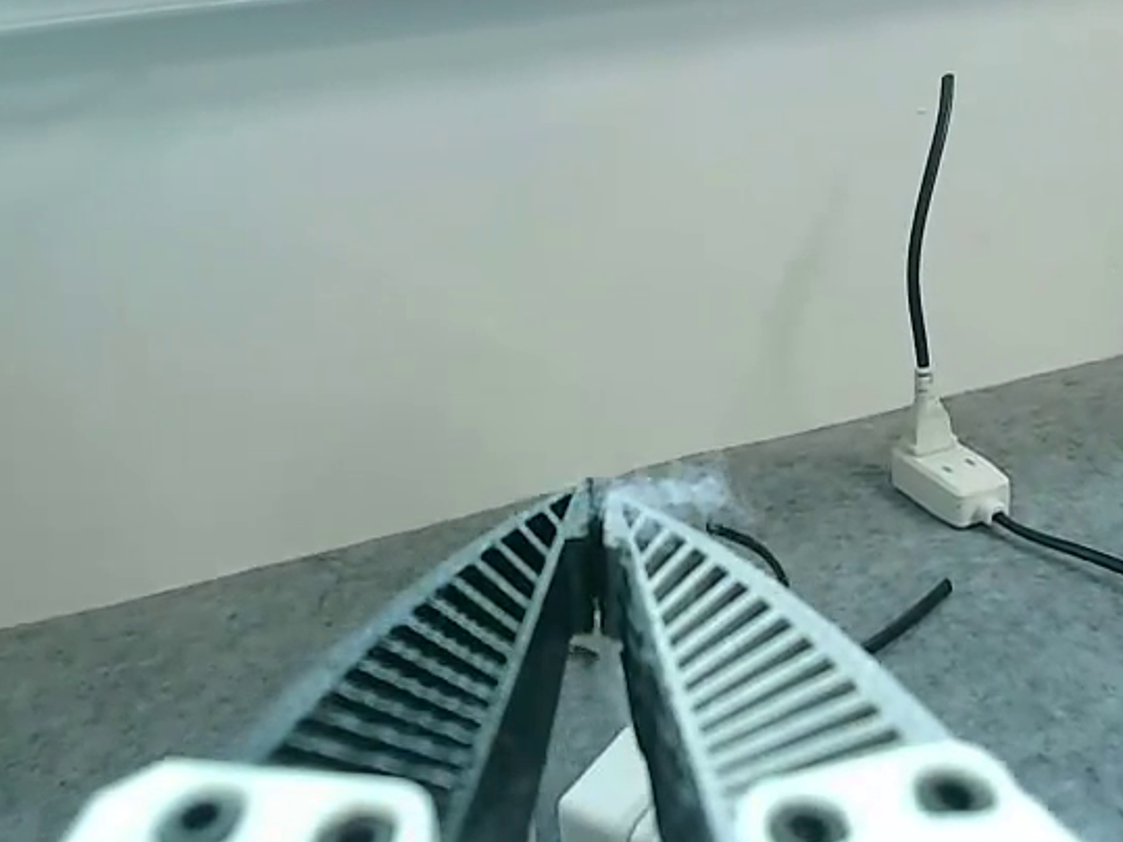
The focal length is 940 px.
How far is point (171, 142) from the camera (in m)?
0.390
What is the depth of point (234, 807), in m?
0.074
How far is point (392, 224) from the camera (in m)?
0.429
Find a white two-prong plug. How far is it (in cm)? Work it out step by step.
Location: (936, 474)
Edge pixels: (896, 488), (958, 443)
Size in the image = sqrt((958 - 896)**2 + (488 - 443)**2) = 77 px
Real size ~ 3.6 cm
Distance from the camera = focal length * real size / size in the image = 940 * 3.6 / 77 = 43.9 cm
